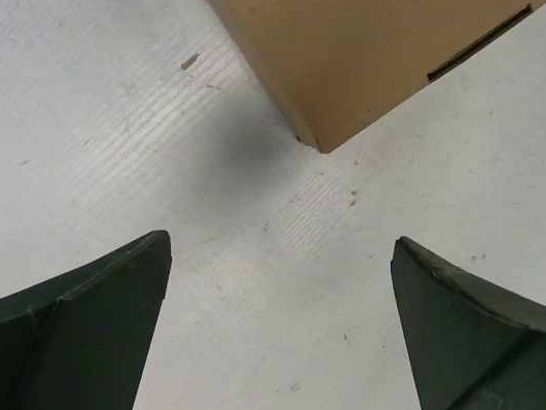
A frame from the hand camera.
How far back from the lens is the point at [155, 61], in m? 0.231
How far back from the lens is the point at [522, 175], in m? 0.272
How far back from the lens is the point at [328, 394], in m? 0.298
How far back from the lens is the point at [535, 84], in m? 0.257
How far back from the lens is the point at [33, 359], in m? 0.076
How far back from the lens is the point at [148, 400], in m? 0.283
